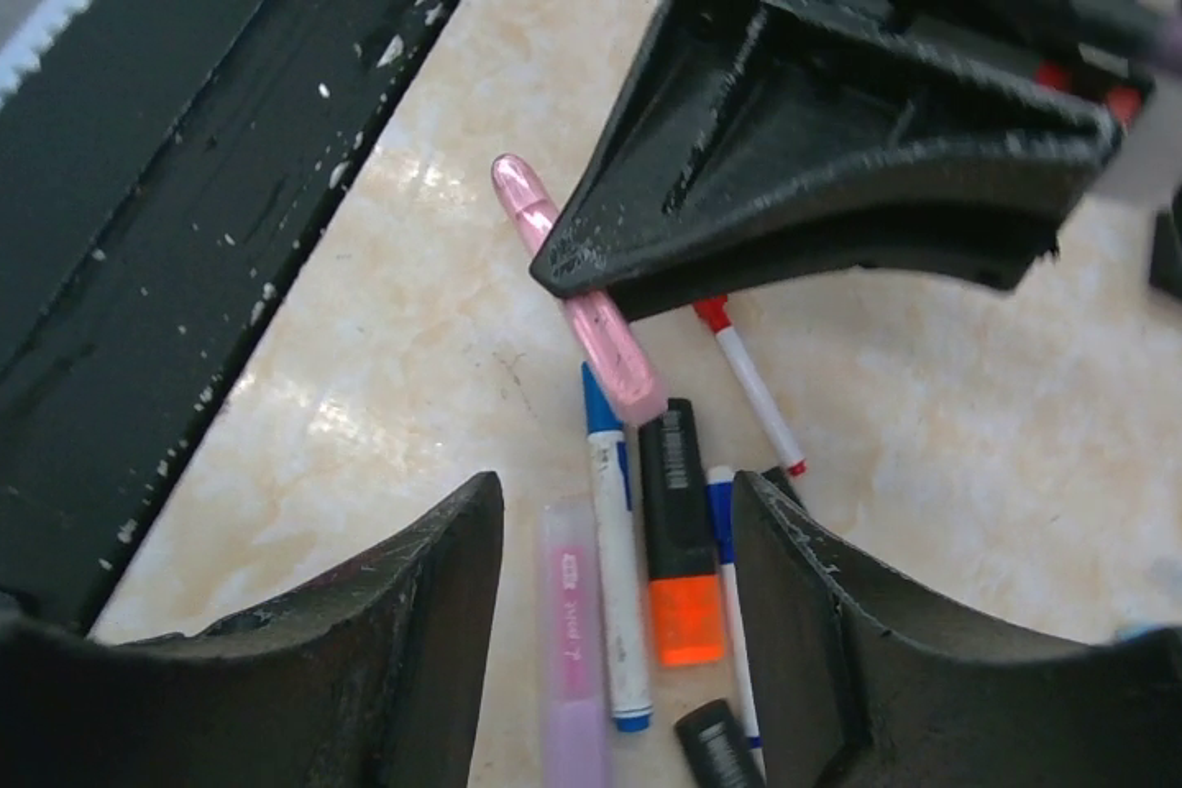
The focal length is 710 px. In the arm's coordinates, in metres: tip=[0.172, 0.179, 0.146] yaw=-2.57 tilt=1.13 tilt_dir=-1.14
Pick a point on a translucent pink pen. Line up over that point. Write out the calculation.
Translucent pink pen: pixel (623, 370)
Spot straight below the gripper: (524, 532)
Gap right in the image: about 0.005 m
Gap up in the image: about 0.032 m
Image right, in the arm's axes = (cos(yaw), sin(yaw)) = (cos(-2.57), sin(-2.57)) = (-0.841, -0.541)
Image up, in the arm's axes = (-sin(yaw), cos(yaw)) = (0.541, -0.841)
Move = gap right * image right + gap up * image up = 0.005 * (-0.841, -0.541) + 0.032 * (0.541, -0.841) = (0.013, -0.030) m
Target = tip + move = (0.172, 0.179) + (0.013, -0.030) = (0.185, 0.149) m
Length of the move = sqrt(0.013^2 + (-0.030)^2) = 0.033 m
Lined up before moving (within 0.02 m)? 0.033 >= 0.02, so no
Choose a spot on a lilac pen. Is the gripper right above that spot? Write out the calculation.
Lilac pen: pixel (570, 583)
Spot straight below the gripper: (524, 532)
Gap right in the image: about 0.016 m
Gap up in the image: about -0.019 m
Image right, in the arm's axes = (cos(yaw), sin(yaw)) = (cos(-2.57), sin(-2.57)) = (-0.841, -0.541)
Image up, in the arm's axes = (-sin(yaw), cos(yaw)) = (0.541, -0.841)
Move = gap right * image right + gap up * image up = 0.016 * (-0.841, -0.541) + (-0.019) * (0.541, -0.841) = (-0.024, 0.007) m
Target = tip + move = (0.172, 0.179) + (-0.024, 0.007) = (0.148, 0.186) m
Length of the move = sqrt((-0.024)^2 + 0.007^2) = 0.025 m
Lined up (within 0.02 m)? 0.025 >= 0.02, so no
